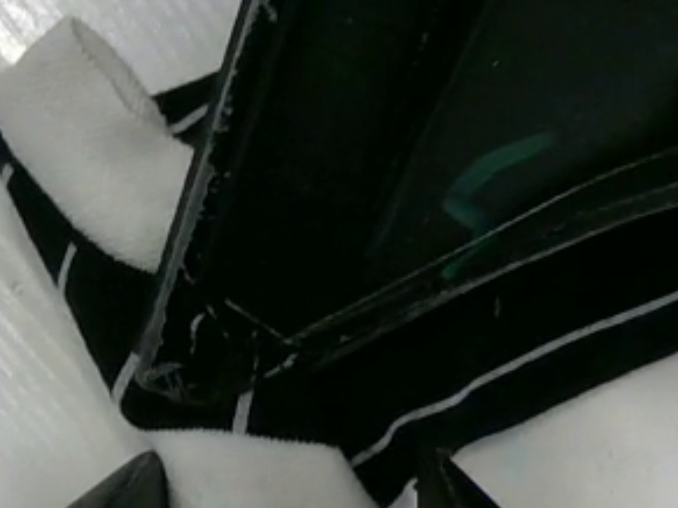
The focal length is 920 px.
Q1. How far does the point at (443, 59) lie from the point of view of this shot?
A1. 11.4 cm

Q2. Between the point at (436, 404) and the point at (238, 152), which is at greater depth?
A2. the point at (436, 404)

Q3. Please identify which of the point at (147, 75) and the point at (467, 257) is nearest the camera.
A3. the point at (467, 257)

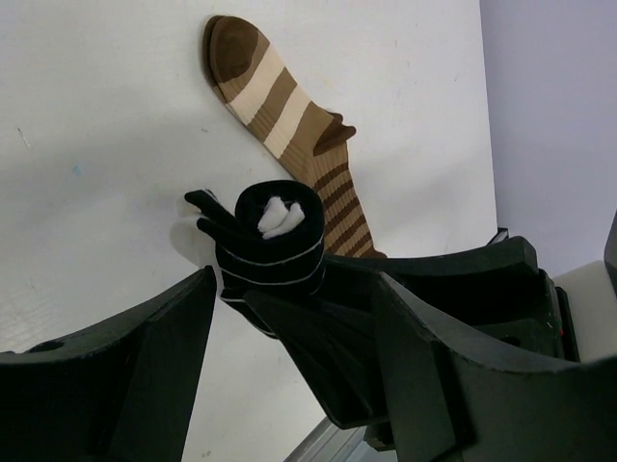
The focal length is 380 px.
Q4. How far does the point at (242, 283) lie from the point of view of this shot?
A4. 16.4 cm

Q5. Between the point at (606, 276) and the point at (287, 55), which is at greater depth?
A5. the point at (287, 55)

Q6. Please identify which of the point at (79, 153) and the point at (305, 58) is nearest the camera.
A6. the point at (79, 153)

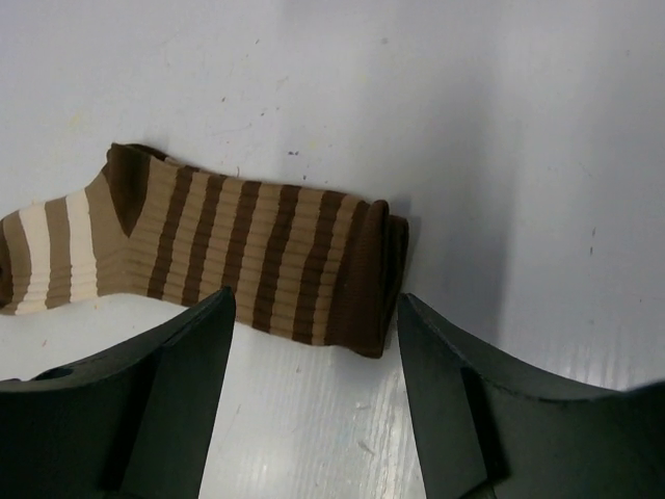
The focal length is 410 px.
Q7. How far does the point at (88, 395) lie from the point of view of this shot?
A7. 6.1 cm

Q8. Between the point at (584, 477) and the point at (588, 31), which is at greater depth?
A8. the point at (588, 31)

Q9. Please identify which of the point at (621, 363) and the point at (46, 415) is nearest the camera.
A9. the point at (46, 415)

